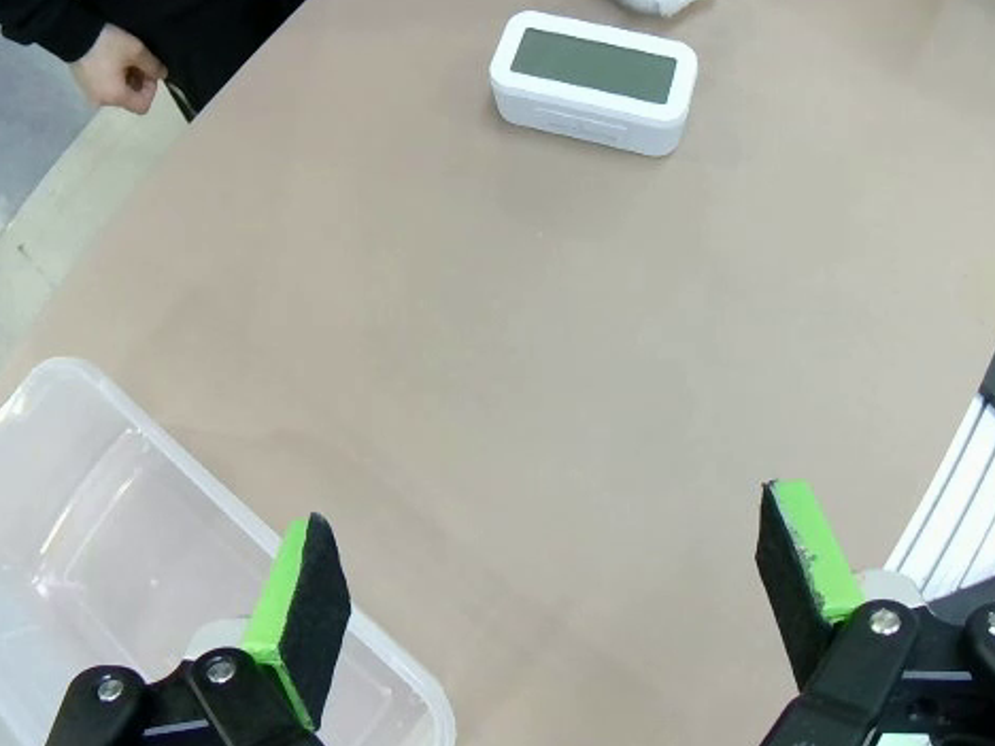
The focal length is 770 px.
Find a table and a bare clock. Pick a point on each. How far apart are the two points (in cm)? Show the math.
Table: pixel (402, 313), depth: about 50.5 cm
Bare clock: pixel (594, 79), depth: about 49.7 cm
Difference in the image plane: about 20.1 cm
Depth difference = 50.5 - 49.7 = 0.8 cm
Straight-line distance = sqrt(difference in the image plane^2 + depth difference^2) = sqrt(20.1^2 + 0.8^2) = 20.1 cm
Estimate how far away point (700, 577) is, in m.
0.437
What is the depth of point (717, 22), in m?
0.557
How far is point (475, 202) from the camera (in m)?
0.526
